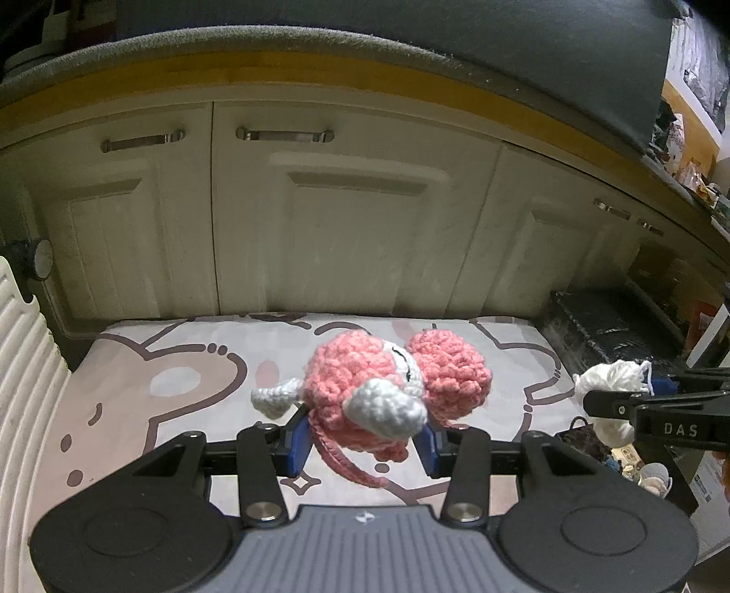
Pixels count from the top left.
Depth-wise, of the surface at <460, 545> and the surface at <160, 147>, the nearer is the surface at <460, 545>.
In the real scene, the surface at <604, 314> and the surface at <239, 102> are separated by 635 mm, point to point.
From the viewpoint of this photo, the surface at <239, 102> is 280 mm away.
